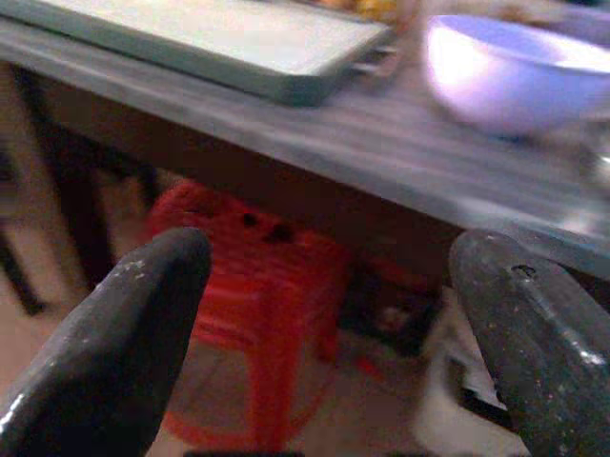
### How far off is the spot at (341, 59) from whoever took this picture? Use millimeters. Return JSON.
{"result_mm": 305}

### Report the depth value at the spot at (202, 265). Use millimeters. Return JSON.
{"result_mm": 93}

### Tell me how far it is between the spot at (36, 161) and the spot at (341, 59). Use millimeters. Return JSON.
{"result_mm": 323}

### Depth reading at the spot at (264, 337)? Use millimeters. Return JSON.
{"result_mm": 477}

### Give the depth of the spot at (406, 147) relative to the camera. Use millimeters. Return JSON.
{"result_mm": 248}

### If I'm looking through this camera, how far away is the spot at (36, 161)? Use millimeters. Return JSON.
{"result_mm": 392}

